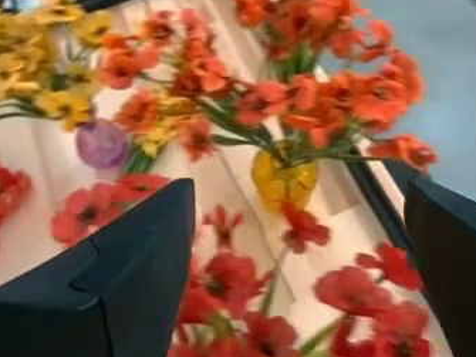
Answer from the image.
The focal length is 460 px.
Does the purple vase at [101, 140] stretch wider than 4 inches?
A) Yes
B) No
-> B
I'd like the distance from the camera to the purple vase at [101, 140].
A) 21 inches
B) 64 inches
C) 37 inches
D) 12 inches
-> A
